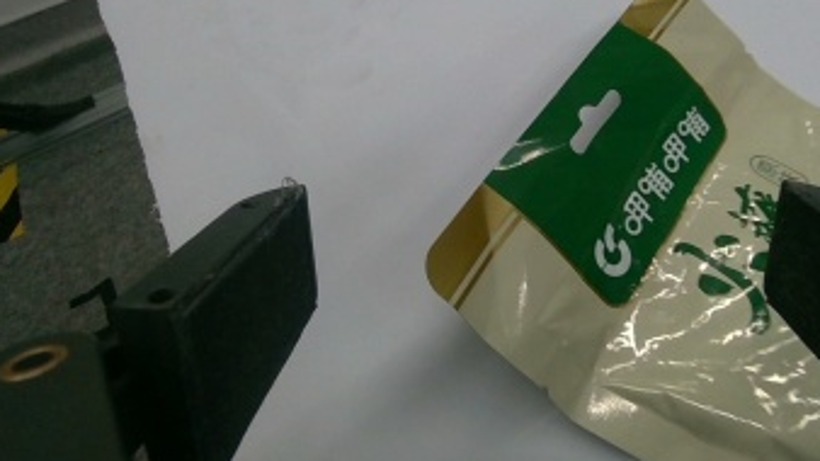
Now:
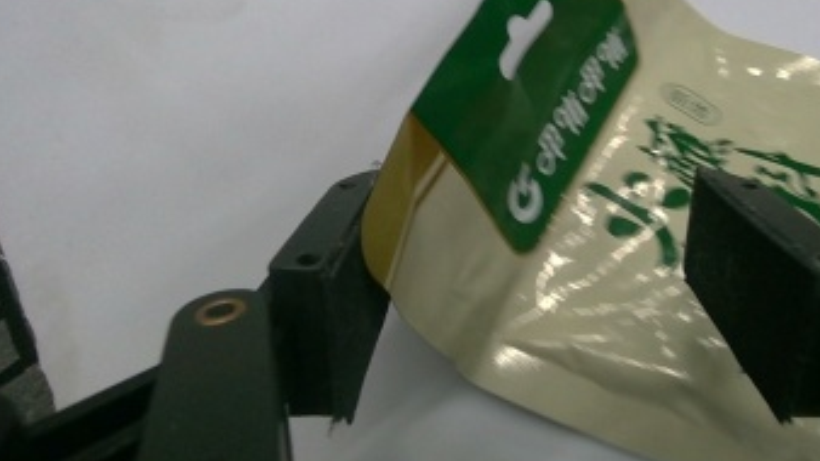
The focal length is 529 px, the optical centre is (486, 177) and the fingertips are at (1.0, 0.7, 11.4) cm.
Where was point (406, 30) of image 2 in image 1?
[509, 97]
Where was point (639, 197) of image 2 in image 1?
[727, 258]
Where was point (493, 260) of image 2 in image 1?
[583, 307]
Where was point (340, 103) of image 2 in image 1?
[450, 159]
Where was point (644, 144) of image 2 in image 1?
[733, 210]
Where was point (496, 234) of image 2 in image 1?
[584, 284]
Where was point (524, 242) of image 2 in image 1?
[616, 294]
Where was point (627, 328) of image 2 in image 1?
[721, 381]
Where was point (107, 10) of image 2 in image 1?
[261, 75]
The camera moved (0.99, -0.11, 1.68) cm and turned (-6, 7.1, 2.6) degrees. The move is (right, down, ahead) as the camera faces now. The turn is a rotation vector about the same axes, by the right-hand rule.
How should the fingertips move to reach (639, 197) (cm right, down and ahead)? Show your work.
In image 1: (727, 258)
Lens distortion: small, but the point shifts too little to triangulate reliably
Depth by eye: about 13.9 cm
Right of the camera = (x - centre x) * depth / focal length = (639 - 486) * 13.9 / 529 = 4.0 cm
Down from the camera = (y - centre y) * depth / focal length = (197 - 177) * 13.9 / 529 = 0.5 cm
From the fingertips = (right, down, depth) - fingertips = (4.0, 0.5, 13.9) - (1.0, 0.7, 11.4) = (3.0, -0.2, 2.5) cm
Between the fingers? no
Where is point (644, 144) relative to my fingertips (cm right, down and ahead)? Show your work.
In image 1: (733, 210)
Lens distortion: small, but the point shifts too little to triangulate reliably
Depth by eye: about 14.7 cm
Right of the camera = (x - centre x) * depth / focal length = (644 - 486) * 14.7 / 529 = 4.4 cm
Down from the camera = (y - centre y) * depth / focal length = (144 - 177) * 14.7 / 529 = -0.9 cm
From the fingertips = (right, down, depth) - fingertips = (4.4, -0.9, 14.7) - (1.0, 0.7, 11.4) = (3.4, -1.6, 3.3) cm
Between the fingers? no
